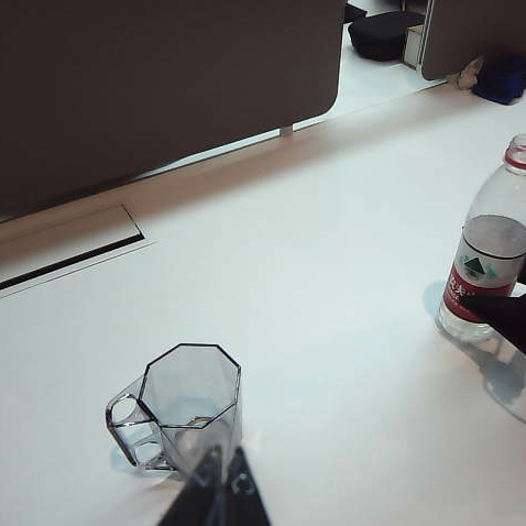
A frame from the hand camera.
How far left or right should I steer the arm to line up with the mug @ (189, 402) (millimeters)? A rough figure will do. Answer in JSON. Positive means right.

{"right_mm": -74}

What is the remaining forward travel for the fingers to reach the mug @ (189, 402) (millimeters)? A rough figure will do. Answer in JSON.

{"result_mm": 284}

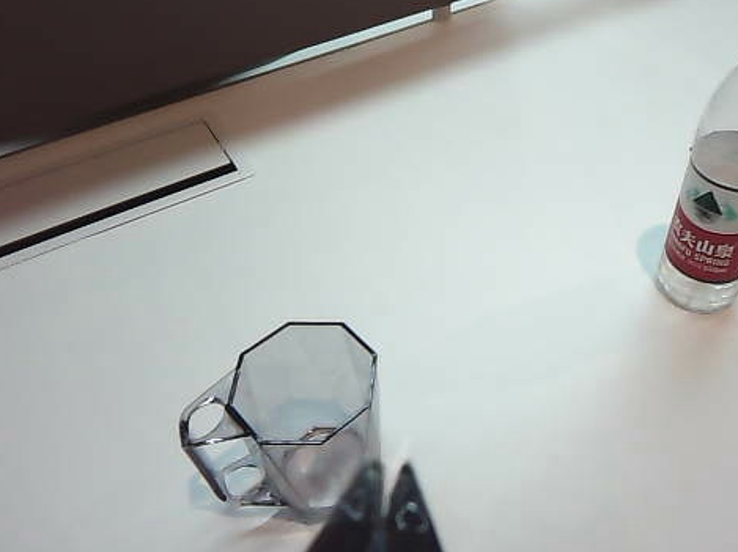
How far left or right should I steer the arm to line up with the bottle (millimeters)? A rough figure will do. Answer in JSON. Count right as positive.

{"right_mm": 181}

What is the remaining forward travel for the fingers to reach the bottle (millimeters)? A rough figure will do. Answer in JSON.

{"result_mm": 346}

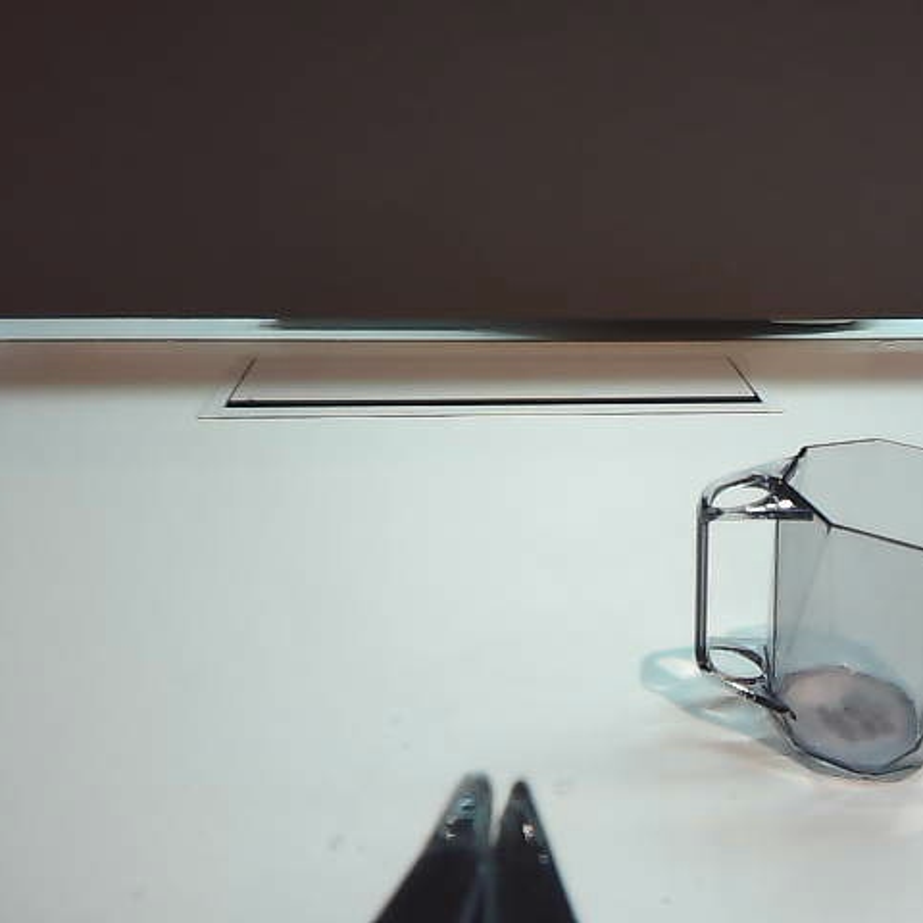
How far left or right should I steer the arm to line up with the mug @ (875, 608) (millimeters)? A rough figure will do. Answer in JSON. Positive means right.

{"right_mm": 101}

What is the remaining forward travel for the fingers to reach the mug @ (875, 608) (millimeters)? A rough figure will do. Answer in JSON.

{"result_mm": 158}

